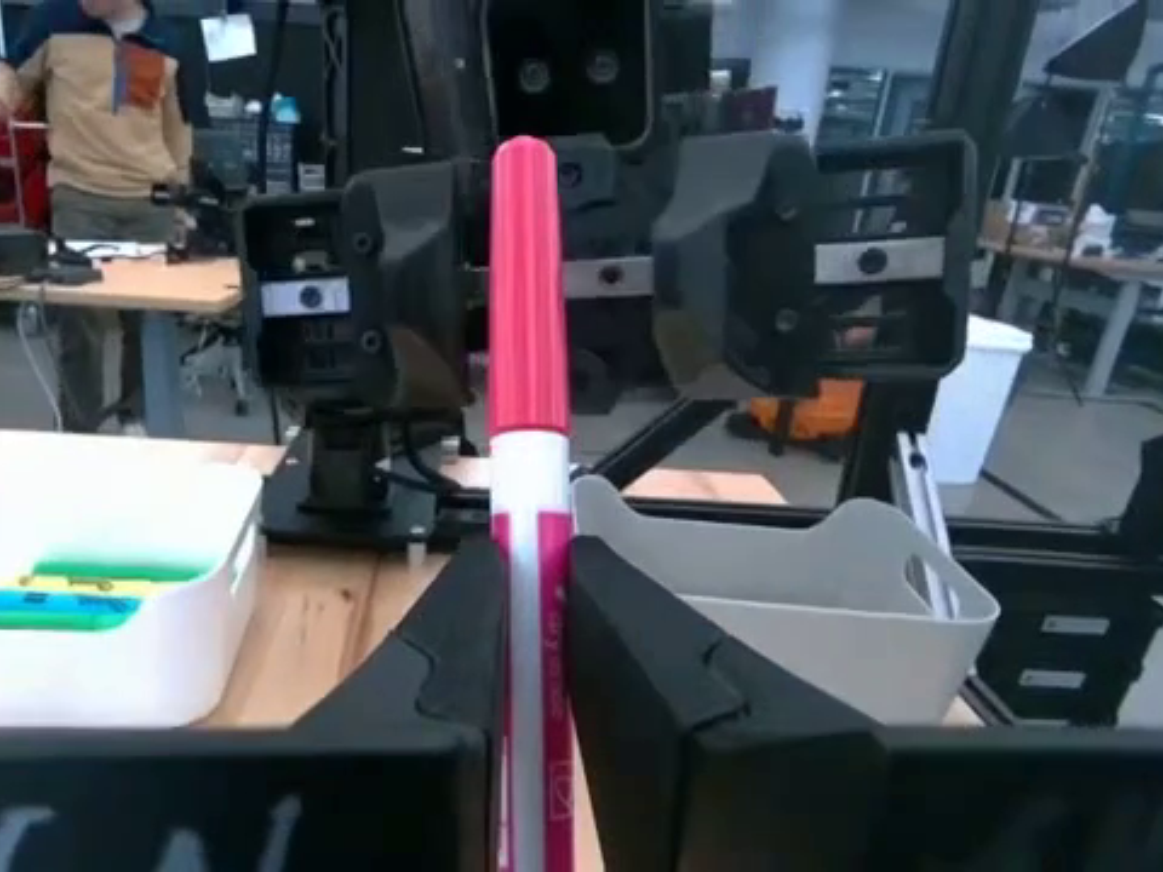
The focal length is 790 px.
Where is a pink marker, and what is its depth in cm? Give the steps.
Position in the image: (526, 354)
Edge pixels: (492, 505), (567, 504)
Span in the image = sqrt((567 - 492)**2 + (505 - 504)**2) = 75 px
Actual span ~ 1.0 cm
Distance = focal length * actual span / span in the image = 790 * 1.0 / 75 = 10.5 cm
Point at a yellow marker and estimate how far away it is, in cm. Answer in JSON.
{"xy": [32, 582], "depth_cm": 44.0}
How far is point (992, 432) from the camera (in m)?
2.941
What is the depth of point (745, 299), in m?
0.178
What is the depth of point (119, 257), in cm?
208.5
